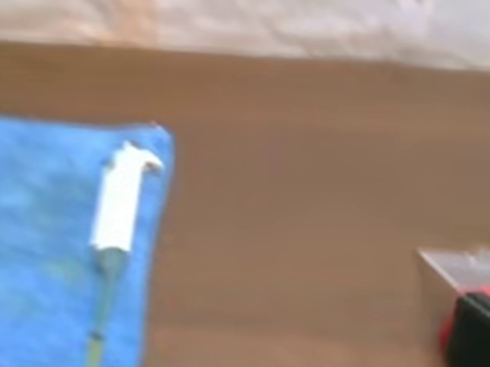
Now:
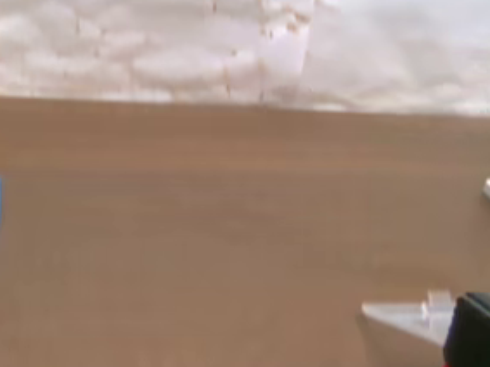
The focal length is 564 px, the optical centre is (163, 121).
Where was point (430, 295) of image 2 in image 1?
[481, 250]
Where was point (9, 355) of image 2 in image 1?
[184, 257]
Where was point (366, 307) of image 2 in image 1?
[423, 253]
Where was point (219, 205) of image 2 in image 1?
[331, 159]
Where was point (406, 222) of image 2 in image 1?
[483, 184]
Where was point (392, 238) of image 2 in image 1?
[466, 197]
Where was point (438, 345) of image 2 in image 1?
[474, 284]
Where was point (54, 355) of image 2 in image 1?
[211, 260]
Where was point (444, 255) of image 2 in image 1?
out of view
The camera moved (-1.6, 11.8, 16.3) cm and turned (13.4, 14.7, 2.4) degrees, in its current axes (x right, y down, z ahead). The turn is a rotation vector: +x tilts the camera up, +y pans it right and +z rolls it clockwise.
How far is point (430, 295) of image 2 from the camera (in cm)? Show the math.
Match in image 1: (481, 250)
Lens distortion: small
Corrected for the turn = (481, 250) rotated by (-13.4, -14.7, -2.4) degrees = (335, 367)
Disparity in x = 335 - 430 = -95 px
Pixels from centre = 335 - 163 = 172 px
Depth = (focal length × move right - pixels from centre × move ahead) / disparity = (564 × (-1.6) - 172 × 16.3) / (-95) = (-902.4 - 2803.6) / (-95) = -3706 / (-95) = 39.0 cm
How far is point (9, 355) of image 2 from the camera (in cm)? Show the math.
Match in image 1: (184, 257)
Lens distortion: small
Corrected for the turn = (184, 257) rotated by (-13.4, -14.7, -2.4) degrees = (41, 416)
Disparity in y = 416 - 355 = 61 px
Pixels from centre = 416 - 121 = 295 px
Depth = (focal length × move down - pixels from centre × move ahead) / disparity = (564 × 11.8 - 295 × 16.3) / 61 = (6655.2 - 4808.5) / 61 = 1846.7 / 61 = 30.3 cm
